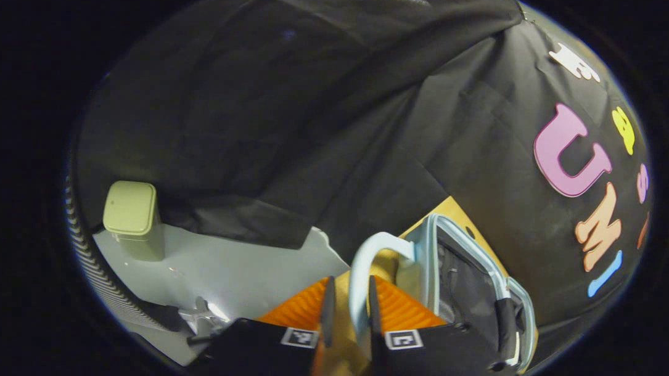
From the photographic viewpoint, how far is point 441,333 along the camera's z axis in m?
0.05

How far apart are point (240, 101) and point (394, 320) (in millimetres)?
480

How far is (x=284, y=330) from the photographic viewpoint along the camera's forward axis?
0.192 ft

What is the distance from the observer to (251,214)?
0.70m

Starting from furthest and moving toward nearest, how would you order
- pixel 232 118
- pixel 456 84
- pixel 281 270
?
pixel 281 270 → pixel 456 84 → pixel 232 118

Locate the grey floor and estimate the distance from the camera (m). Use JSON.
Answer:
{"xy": [240, 273], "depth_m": 0.661}

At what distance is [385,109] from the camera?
0.59 m

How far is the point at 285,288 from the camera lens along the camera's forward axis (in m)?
0.72

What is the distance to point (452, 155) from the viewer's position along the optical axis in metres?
0.60

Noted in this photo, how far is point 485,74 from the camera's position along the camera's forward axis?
444mm

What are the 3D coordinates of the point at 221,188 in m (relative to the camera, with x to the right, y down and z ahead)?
(-0.362, -0.004, 0.554)

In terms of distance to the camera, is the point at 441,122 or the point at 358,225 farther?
the point at 358,225

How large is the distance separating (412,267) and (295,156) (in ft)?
1.70

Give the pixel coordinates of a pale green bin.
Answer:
[129,217]

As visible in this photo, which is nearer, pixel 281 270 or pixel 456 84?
pixel 456 84

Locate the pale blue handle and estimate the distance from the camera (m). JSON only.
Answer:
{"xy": [359, 279], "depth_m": 0.111}

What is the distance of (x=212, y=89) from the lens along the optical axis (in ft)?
0.99

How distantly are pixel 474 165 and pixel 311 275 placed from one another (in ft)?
2.83

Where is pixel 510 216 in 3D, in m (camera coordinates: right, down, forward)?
(0.599, 0.104, 0.471)

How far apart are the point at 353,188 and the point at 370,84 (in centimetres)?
49.2
